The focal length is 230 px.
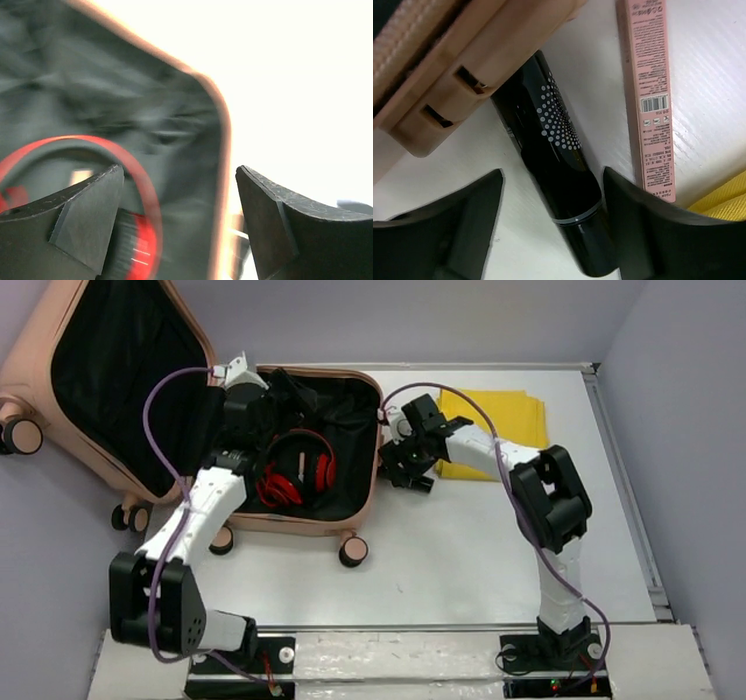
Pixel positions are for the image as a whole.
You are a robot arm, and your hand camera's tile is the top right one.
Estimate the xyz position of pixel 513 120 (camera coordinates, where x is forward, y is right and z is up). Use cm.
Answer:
(11.9, -2.4, 1.1)

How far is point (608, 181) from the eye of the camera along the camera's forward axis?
0.413ft

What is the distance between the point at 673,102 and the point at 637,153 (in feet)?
0.13

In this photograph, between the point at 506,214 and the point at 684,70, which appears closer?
the point at 684,70

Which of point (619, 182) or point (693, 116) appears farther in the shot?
point (693, 116)

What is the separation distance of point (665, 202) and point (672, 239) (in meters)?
0.04

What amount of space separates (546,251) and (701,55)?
19.0 cm

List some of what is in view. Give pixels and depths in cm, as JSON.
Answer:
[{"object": "long pink carton", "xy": [652, 99], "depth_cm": 13.7}]

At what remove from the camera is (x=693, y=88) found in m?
0.14

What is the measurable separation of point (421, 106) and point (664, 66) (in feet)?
0.41

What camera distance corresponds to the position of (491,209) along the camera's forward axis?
0.393 ft

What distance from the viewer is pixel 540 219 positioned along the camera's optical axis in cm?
19.3

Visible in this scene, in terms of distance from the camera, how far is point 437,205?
86mm

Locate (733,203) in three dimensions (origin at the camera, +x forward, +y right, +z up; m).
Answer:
(0.139, 0.105, -0.038)

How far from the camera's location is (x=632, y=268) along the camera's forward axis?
0.280 feet

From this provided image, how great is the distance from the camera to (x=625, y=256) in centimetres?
9.5

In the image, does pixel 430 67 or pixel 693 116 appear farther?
pixel 693 116

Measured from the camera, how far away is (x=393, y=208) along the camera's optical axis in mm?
206
